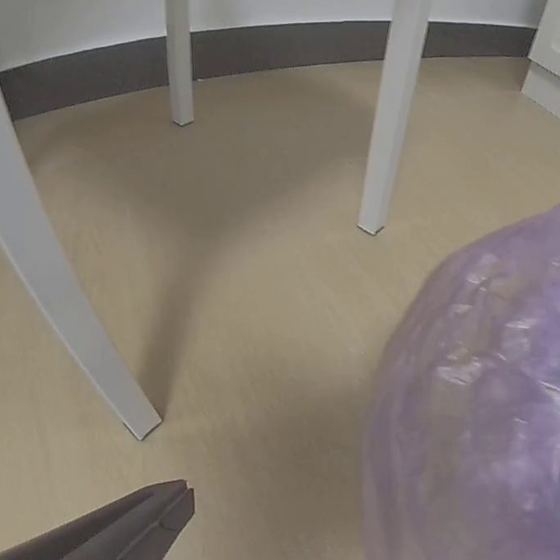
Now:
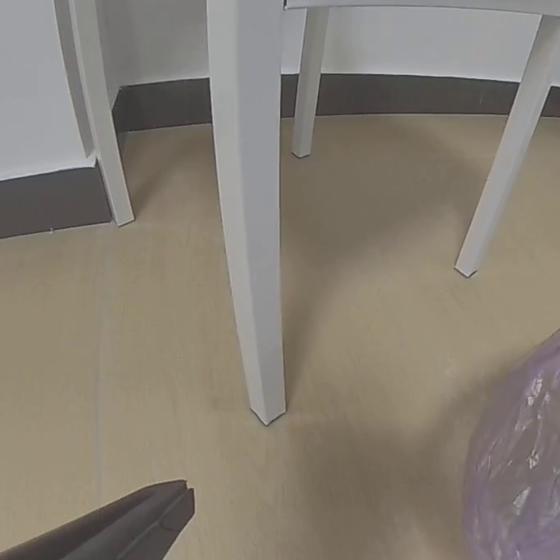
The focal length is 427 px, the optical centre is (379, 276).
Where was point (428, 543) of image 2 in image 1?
[342, 559]
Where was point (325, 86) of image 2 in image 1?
[200, 44]
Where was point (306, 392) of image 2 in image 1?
[185, 394]
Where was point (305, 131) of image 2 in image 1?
[184, 97]
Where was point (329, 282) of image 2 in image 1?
[211, 261]
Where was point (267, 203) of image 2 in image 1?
[7, 172]
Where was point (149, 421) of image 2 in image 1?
[16, 450]
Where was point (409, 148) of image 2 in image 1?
[307, 101]
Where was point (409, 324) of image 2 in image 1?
[305, 297]
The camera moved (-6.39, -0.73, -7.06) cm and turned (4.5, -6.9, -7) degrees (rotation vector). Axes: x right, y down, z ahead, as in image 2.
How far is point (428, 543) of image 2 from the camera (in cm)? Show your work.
Match in image 1: (342, 559)
Lens distortion: too large to triangulate
Depth by eye ≈ 33.4 cm
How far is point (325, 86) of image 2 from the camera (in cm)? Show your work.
Match in image 1: (200, 44)
Lens distortion: too large to triangulate
Depth by eye ≈ 82.2 cm
